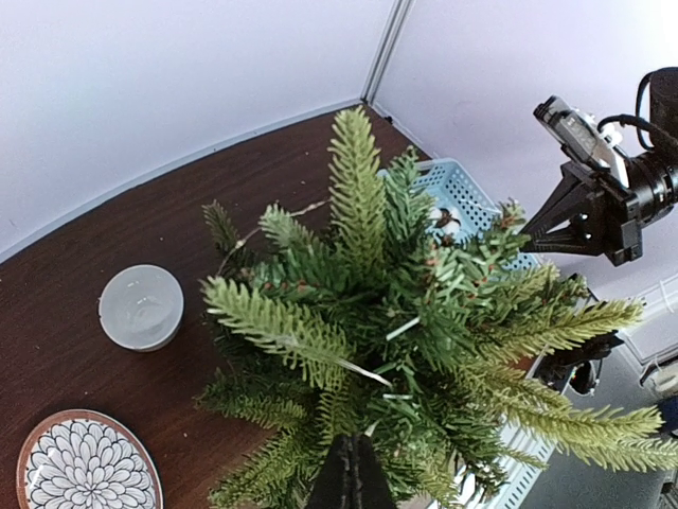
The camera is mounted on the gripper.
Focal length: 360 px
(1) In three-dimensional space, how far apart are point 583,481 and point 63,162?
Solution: 1047 mm.
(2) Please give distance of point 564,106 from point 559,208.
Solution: 87 mm.
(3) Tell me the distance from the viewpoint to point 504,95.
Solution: 659 mm.
